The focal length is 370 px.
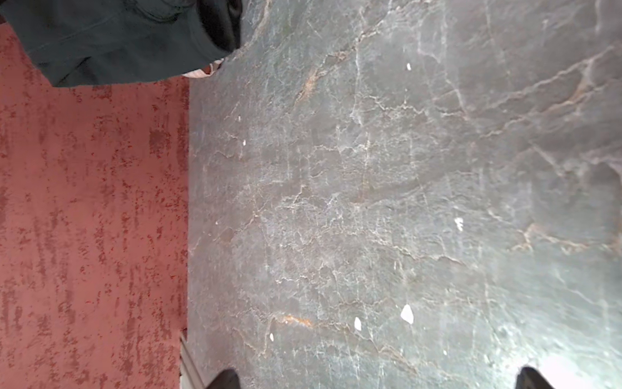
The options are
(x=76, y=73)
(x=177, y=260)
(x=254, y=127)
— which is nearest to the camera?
(x=254, y=127)

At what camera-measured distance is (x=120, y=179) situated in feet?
2.11

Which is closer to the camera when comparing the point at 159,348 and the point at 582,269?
the point at 582,269

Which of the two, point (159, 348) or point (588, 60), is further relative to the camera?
point (159, 348)

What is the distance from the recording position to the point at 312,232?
0.28 meters

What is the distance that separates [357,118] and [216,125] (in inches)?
12.03

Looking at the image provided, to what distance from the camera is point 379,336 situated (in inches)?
8.62

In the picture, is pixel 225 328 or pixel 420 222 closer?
pixel 420 222

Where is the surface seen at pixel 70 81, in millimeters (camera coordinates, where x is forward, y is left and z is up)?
(487, 275, 126)

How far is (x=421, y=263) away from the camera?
7.28 inches

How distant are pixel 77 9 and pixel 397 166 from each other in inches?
15.33

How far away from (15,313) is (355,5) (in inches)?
24.94

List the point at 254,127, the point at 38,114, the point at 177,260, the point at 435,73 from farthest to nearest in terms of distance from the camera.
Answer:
1. the point at 177,260
2. the point at 38,114
3. the point at 254,127
4. the point at 435,73

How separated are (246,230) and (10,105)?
15.64 inches

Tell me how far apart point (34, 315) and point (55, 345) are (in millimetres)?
53

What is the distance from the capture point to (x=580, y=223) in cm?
11.6

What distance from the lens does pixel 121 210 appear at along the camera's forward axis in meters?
0.65

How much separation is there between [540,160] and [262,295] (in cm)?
30.1

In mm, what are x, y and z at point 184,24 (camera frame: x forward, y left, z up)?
(406, 126, 165)

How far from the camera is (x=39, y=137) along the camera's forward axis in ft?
1.94

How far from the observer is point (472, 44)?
0.15m

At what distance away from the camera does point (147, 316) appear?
2.260 feet

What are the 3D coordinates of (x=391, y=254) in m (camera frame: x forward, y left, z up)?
(0.206, -0.046, -0.031)
